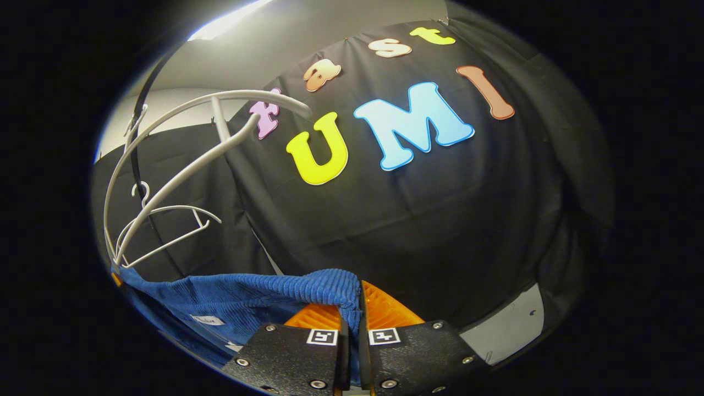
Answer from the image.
Q1. Of the spot at (x=442, y=152) and the spot at (x=270, y=130), which is a longer way from the camera?
A1. the spot at (x=270, y=130)

Q2. Give the depth of the spot at (x=498, y=211) relative to the camera. Roughly is fine.
A2. about 18 in

Q3. Tell me how far into the scene the spot at (x=284, y=126) sits, measured from the camera. Roughly is fine.
A3. about 30 in

